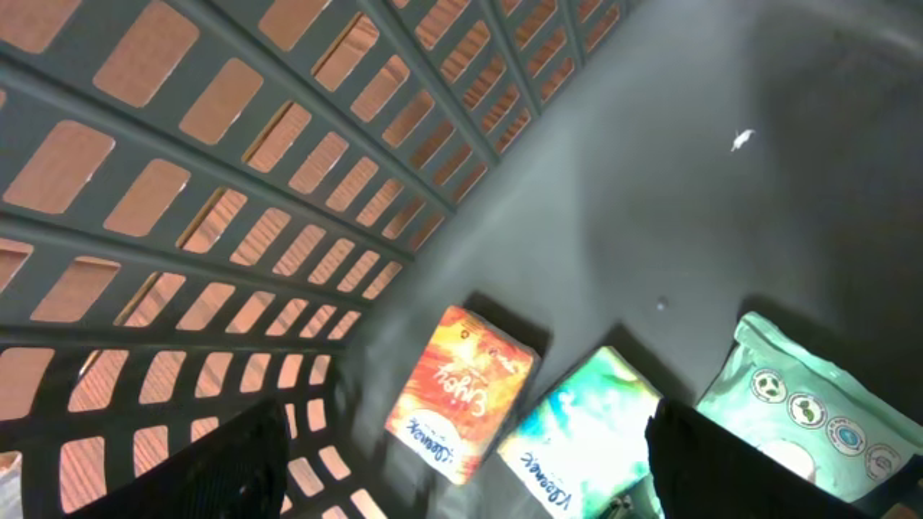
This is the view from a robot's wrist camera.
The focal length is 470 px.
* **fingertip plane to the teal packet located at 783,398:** 7cm
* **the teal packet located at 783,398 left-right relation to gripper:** Right
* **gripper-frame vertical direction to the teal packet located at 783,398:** Down
